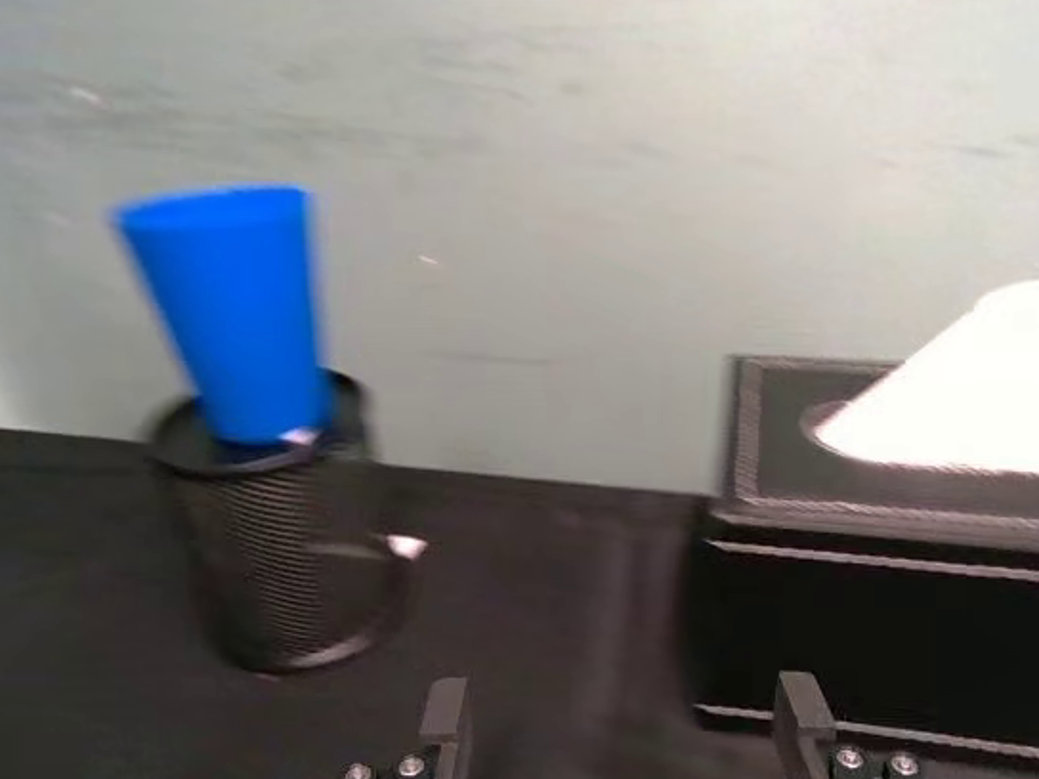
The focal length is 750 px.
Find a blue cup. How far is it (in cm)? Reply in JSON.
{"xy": [222, 254], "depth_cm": 23.5}
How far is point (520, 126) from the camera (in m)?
0.588
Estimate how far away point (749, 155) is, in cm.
55.6
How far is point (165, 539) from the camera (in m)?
0.390
